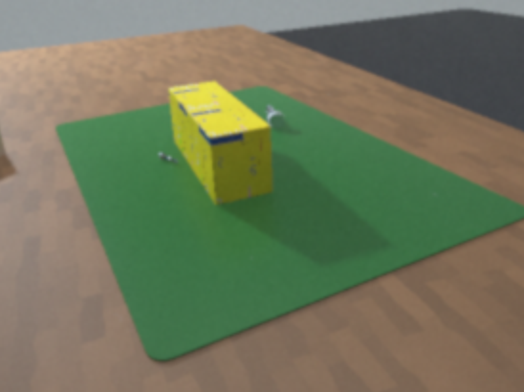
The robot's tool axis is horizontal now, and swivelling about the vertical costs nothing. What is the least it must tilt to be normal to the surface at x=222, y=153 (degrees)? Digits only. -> 1
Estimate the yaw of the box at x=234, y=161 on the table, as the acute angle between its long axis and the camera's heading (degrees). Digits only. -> 21
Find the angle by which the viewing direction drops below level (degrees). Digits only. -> 29
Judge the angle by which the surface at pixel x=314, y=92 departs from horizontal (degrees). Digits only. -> 0
